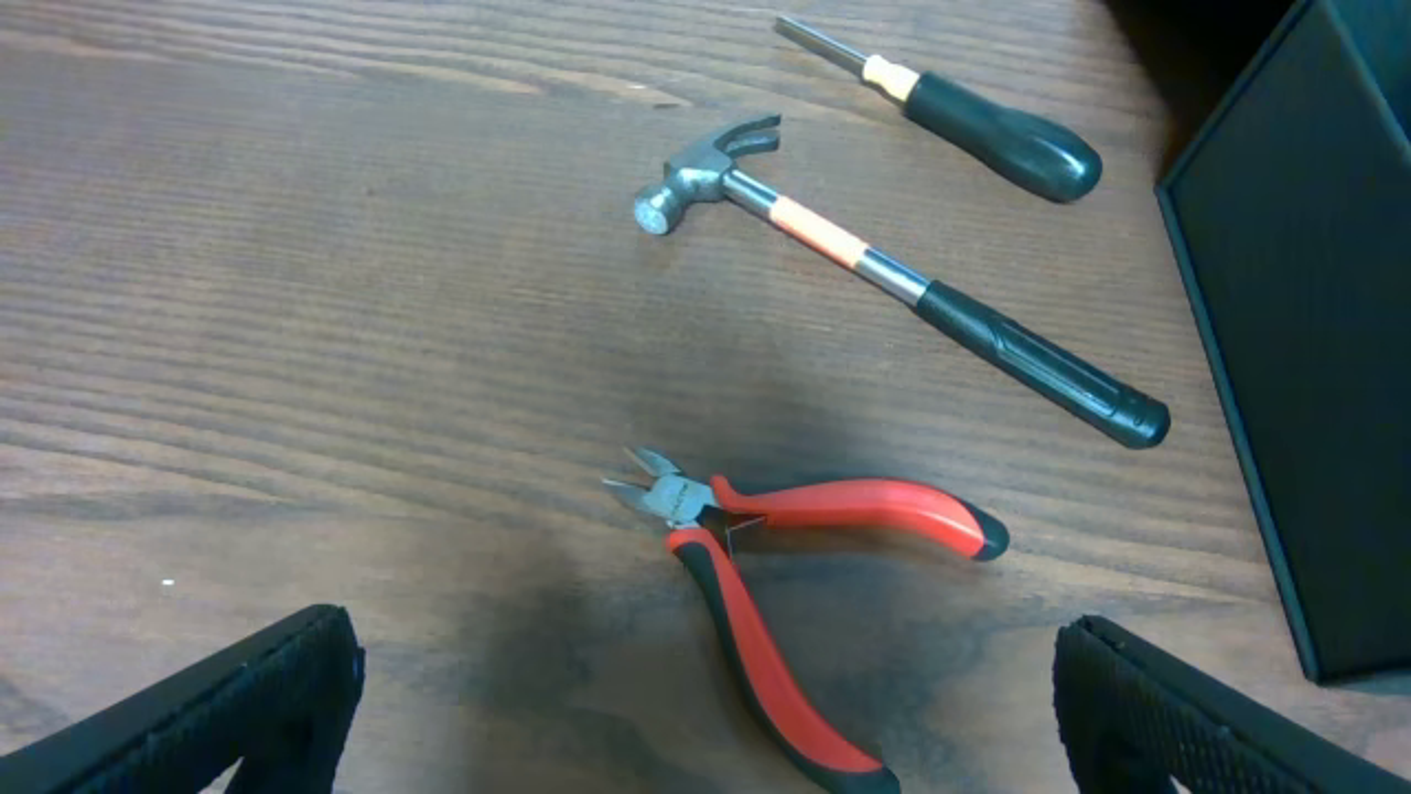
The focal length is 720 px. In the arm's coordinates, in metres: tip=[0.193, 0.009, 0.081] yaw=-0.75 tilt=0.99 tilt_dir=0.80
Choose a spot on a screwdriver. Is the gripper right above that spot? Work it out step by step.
Screwdriver: pixel (1030, 151)
Going straight down, the gripper lands at: (697, 728)
Offset right in the image ≈ 0.118 m
Offset up in the image ≈ 0.189 m
Image right, in the arm's axes = (cos(yaw), sin(yaw)) = (cos(-0.75), sin(-0.75)) = (0.732, -0.682)
Image up, in the arm's axes = (-sin(yaw), cos(yaw)) = (0.682, 0.732)
Move = offset right × image right + offset up × image up = 0.118 × (0.732, -0.682) + 0.189 × (0.682, 0.732) = (0.215, 0.058) m
New position = tip + move = (0.193, 0.009) + (0.215, 0.058) = (0.408, 0.067) m
Distance to move = √(0.215² + 0.058²) = 0.223 m
Lined up (within 0.02 m)? 0.223 ≥ 0.02, so no
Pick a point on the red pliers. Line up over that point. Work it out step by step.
Red pliers: pixel (905, 506)
Going straight down, the gripper lands at: (697, 728)
Offset right in the image ≈ 0.055 m
Offset up in the image ≈ 0.054 m
Image right, in the arm's axes = (cos(yaw), sin(yaw)) = (cos(-0.75), sin(-0.75)) = (0.732, -0.682)
Image up, in the arm's axes = (-sin(yaw), cos(yaw)) = (0.682, 0.732)
Move = offset right × image right + offset up × image up = 0.055 × (0.732, -0.682) + 0.054 × (0.682, 0.732) = (0.077, 0.002) m
New position = tip + move = (0.193, 0.009) + (0.077, 0.002) = (0.270, 0.011) m
Distance to move = √(0.077² + 0.002²) = 0.077 m
Already lined up (within 0.02 m)? 0.077 ≥ 0.02, so no
